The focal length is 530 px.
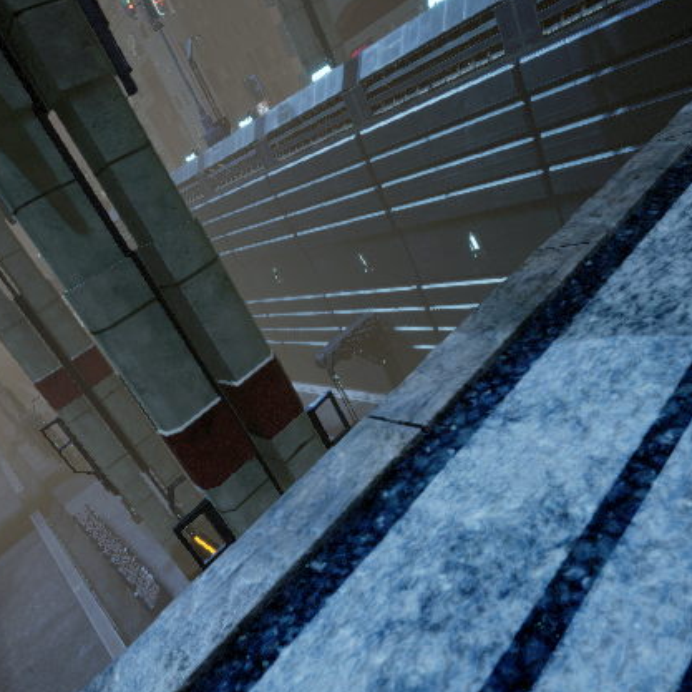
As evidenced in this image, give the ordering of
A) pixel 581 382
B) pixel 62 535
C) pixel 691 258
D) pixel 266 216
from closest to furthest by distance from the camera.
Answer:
pixel 581 382
pixel 691 258
pixel 266 216
pixel 62 535

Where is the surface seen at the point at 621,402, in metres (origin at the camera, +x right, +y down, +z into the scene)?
(0.72, 0.16, 1.47)

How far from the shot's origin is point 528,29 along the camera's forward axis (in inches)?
559

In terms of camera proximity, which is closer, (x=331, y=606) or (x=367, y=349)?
(x=331, y=606)

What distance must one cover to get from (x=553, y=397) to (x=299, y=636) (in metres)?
0.98

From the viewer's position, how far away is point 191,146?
180 ft

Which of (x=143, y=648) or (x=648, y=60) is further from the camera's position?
(x=648, y=60)

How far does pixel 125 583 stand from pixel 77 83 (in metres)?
20.4

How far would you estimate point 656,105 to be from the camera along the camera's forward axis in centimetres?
1299

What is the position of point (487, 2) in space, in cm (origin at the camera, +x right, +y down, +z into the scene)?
(351, -872, 1462)

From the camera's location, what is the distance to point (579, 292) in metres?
2.15

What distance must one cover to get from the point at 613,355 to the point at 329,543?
1.01 metres

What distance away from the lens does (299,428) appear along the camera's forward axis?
8.90m

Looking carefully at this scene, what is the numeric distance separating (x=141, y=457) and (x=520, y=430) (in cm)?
1860

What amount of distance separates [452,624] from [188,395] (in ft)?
22.9

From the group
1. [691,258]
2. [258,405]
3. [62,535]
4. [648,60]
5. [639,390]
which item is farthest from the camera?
[62,535]

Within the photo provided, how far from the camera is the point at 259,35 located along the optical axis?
50.2 meters

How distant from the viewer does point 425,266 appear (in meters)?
20.6

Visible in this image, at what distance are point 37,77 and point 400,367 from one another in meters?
19.8

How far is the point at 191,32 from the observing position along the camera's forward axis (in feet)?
152

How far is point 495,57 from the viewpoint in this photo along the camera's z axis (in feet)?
49.4

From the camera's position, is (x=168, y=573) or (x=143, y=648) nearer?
(x=143, y=648)

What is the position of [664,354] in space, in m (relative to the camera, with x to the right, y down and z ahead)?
(0.88, 0.03, 1.58)
